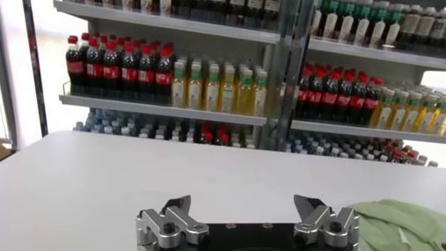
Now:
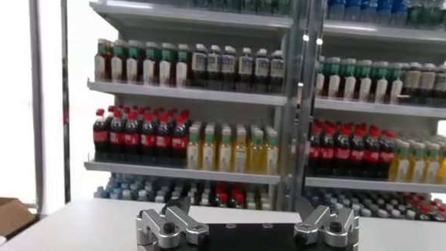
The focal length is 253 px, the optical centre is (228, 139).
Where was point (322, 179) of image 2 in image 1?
[307, 123]
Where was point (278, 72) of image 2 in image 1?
[273, 5]
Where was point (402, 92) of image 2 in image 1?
[397, 38]
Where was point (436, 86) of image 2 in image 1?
[432, 33]
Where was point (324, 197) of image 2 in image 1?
[306, 140]
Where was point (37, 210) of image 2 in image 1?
[12, 145]
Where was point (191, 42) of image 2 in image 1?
out of view
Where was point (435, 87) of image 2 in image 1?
[431, 34]
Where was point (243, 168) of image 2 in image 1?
[230, 108]
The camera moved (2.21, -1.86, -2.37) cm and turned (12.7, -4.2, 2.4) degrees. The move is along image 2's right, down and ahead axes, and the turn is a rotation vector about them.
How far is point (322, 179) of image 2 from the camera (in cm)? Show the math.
Same point in image 1: (307, 123)
Lens distortion: small
Without the rotation = (307, 123) rotated by (-12.7, 4.2, -2.4) degrees = (329, 176)
Parallax in x = 329 - 322 = 7 px, too small to triangulate
Estimated depth ≈ 115.6 cm
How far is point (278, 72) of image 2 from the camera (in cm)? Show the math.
Same point in image 1: (273, 5)
Lens distortion: small
Without the rotation = (273, 5) rotated by (-12.7, 4.2, -2.4) degrees = (284, 67)
Parallax in x = 284 - 278 = 6 px, too small to triangulate
Estimated depth ≈ 115.2 cm
